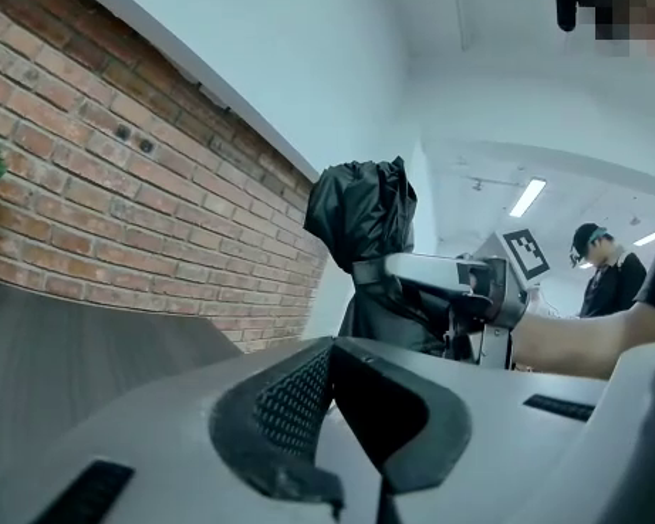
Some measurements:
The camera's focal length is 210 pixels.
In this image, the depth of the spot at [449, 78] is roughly 1.217 m.
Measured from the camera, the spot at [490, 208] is 3.219 m away.
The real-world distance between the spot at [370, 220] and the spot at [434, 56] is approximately 2.336 m.
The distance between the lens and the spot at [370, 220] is 0.191 m.
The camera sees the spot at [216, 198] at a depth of 0.649 m.
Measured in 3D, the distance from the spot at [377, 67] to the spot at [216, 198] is 1.224 m.
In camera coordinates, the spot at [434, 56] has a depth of 1.306 m.
